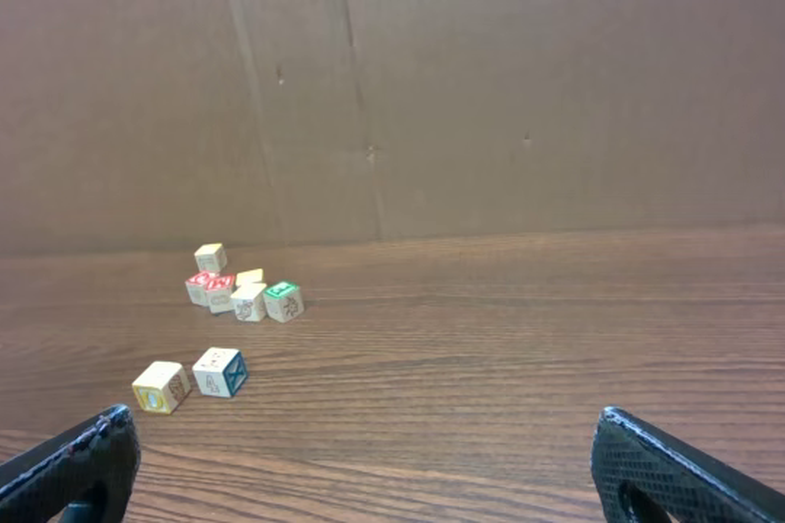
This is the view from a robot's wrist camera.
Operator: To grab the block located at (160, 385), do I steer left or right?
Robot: Left
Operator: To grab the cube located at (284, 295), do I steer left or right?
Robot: Left
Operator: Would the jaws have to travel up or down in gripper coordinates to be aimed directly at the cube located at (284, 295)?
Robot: Down
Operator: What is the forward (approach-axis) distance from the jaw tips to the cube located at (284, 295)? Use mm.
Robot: Approximately 358 mm
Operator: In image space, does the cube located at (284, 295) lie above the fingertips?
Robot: Yes
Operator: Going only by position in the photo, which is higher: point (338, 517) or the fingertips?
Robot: The fingertips
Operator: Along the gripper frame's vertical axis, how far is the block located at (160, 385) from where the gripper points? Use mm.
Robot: 183 mm down
